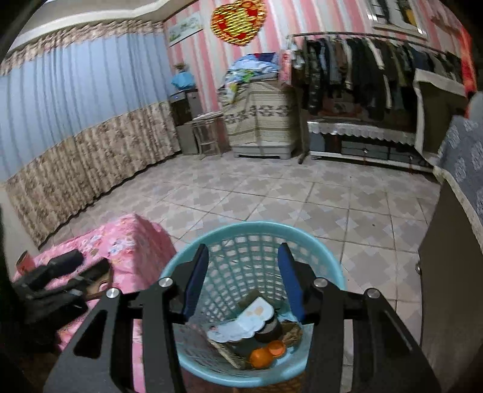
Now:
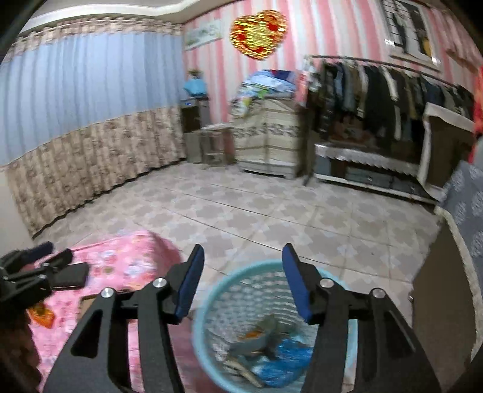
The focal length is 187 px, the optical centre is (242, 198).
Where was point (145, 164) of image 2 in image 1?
[141, 162]
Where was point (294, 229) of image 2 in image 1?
[291, 207]
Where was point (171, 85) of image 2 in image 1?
[158, 81]
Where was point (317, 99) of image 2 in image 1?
[303, 77]
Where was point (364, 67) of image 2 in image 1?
[346, 40]
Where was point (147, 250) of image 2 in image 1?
[129, 230]
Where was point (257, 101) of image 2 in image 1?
[244, 85]
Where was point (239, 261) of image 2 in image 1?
hidden
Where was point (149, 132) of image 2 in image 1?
[142, 130]
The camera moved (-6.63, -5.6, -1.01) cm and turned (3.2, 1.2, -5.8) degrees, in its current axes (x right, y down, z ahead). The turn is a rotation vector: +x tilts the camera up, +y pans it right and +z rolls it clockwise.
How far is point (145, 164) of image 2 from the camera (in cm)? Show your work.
Same point in image 1: (141, 162)
Lens distortion: too large to triangulate
Estimated depth ~ 248.6 cm
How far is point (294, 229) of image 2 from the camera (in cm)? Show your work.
Same point in image 1: (291, 207)
Lens distortion: small
With the camera's turn undone = (291, 207) rotated by (-3.2, -1.2, 5.8) degrees = (285, 222)
Disparity in x = 285 - 294 = -9 px, too small to triangulate
Estimated depth ~ 119.8 cm
